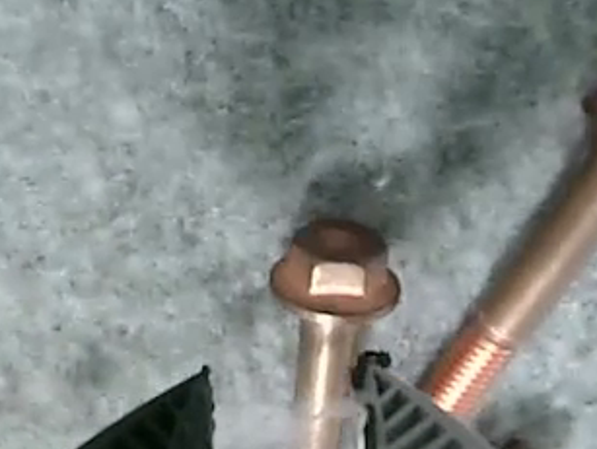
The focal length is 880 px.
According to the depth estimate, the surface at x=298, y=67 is 13.4cm from the camera.
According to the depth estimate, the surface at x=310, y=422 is 15.5cm from the camera.
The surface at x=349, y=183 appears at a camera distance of 14.2cm.
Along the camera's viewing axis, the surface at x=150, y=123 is 13.4cm out.
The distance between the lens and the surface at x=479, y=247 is 15.0cm.
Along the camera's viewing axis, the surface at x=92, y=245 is 14.0cm out.
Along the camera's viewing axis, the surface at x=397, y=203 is 14.5cm out.
